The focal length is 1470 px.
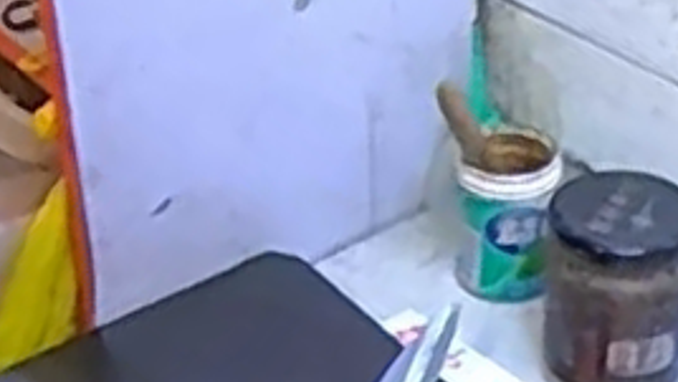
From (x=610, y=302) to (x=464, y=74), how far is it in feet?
0.64

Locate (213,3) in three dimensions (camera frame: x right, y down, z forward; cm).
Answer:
(-6.1, -9.2, 71.8)

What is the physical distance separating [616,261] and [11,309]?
29.9 cm

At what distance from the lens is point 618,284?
68.0 cm

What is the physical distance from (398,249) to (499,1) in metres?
0.15

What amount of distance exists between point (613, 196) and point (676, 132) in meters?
0.07

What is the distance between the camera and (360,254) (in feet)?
2.77

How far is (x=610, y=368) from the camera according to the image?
0.70m

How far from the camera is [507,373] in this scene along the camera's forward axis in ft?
2.44

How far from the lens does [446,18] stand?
809mm

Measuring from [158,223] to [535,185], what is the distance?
0.636 feet

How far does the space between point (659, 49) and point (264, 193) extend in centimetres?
21.8

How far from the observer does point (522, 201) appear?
761 mm

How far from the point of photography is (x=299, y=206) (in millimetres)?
818

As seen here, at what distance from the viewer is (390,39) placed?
31.37 inches

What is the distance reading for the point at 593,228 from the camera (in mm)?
684

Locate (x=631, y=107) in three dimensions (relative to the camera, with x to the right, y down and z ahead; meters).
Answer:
(0.148, -0.042, 0.765)

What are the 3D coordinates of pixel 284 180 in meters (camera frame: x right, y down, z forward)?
(-0.030, -0.006, 0.803)
